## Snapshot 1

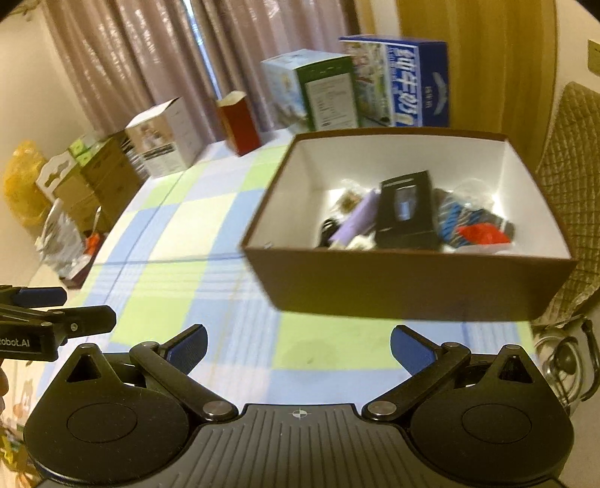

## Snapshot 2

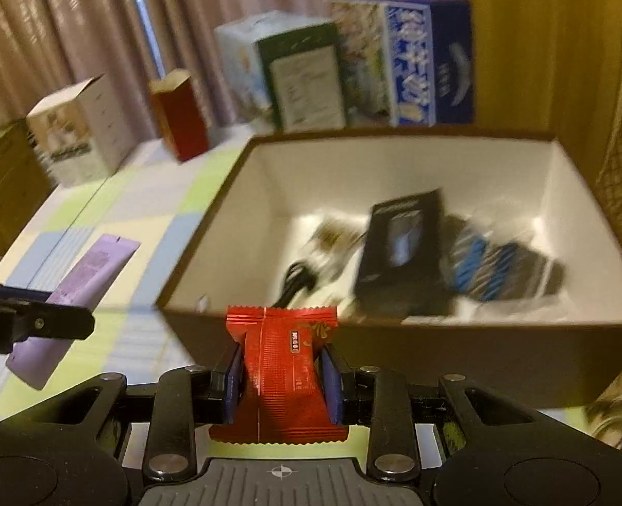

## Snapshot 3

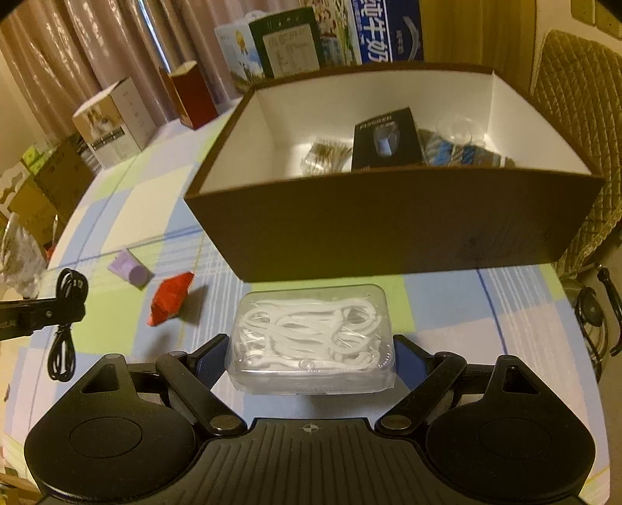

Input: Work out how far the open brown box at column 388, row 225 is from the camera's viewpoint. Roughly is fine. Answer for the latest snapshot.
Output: 211 mm
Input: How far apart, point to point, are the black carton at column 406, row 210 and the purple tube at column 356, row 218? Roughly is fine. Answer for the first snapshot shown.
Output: 76 mm
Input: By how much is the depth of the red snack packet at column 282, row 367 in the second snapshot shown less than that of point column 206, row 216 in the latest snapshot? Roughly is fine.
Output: 91 mm
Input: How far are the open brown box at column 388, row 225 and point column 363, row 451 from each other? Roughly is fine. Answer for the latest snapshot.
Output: 183 mm
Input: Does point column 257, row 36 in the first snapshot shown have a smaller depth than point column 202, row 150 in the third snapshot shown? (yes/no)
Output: no
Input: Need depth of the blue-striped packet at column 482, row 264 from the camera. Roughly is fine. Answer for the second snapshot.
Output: 357 mm
